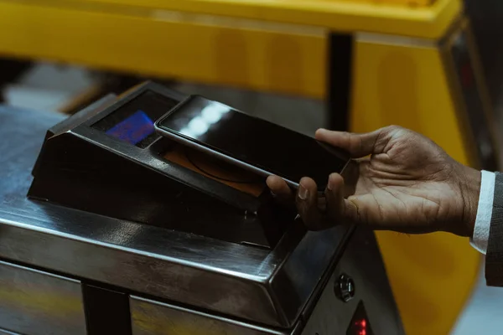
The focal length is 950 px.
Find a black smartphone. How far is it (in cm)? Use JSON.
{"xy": [250, 142], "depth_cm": 70.5}
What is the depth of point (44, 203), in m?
0.73
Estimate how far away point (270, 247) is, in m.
0.68
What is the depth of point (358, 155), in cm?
75.9
